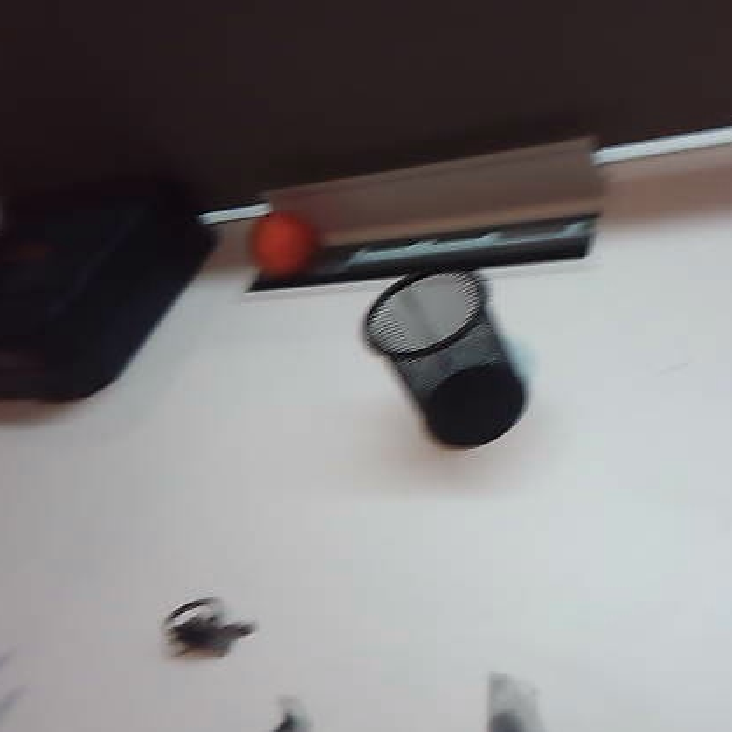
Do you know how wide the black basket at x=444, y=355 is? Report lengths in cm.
7.4cm

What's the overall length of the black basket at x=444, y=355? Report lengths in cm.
12.9cm

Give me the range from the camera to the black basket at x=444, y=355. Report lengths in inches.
20.0in

